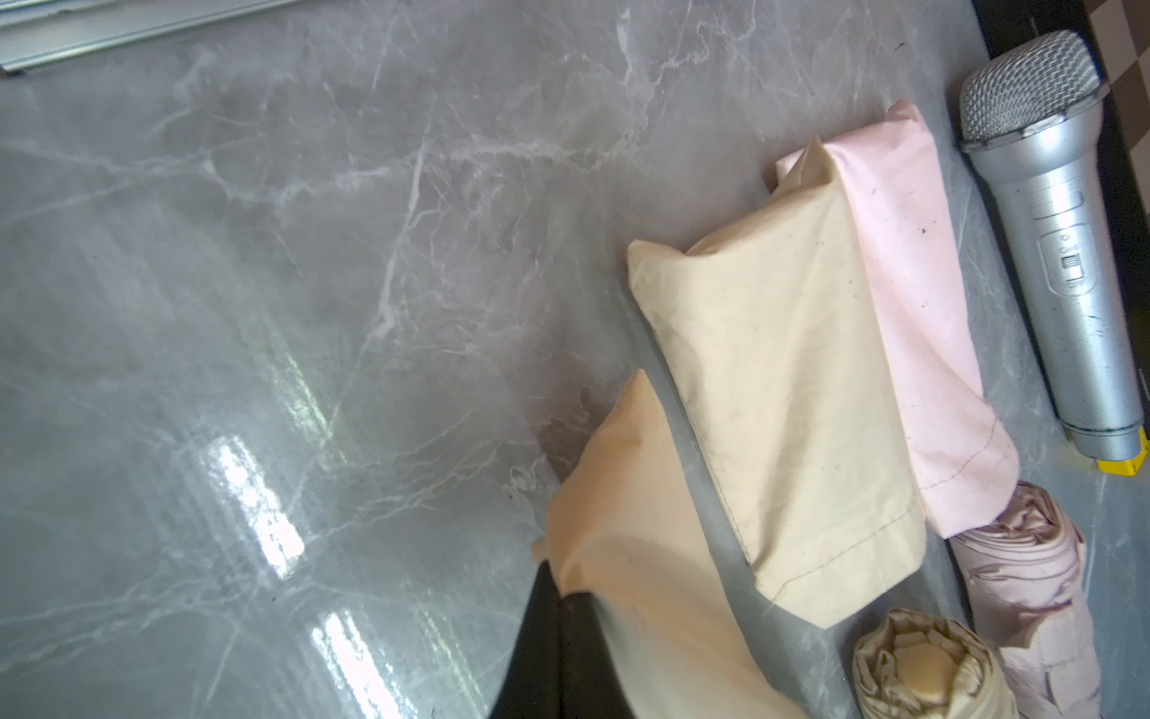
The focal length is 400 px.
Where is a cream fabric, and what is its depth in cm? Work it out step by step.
Position in the image: (756, 308)
Endpoints: (697, 436), (884, 357)
Apparent span = sqrt((884 - 697)^2 + (436 - 357)^2) = 203 px
Actual span ≈ 7.1 cm
Depth = focal length * actual span / apparent span = 400 * 7.1 / 203 = 14.0 cm
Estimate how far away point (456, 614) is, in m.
0.14
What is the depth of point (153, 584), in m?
0.11
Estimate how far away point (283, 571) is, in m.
0.12
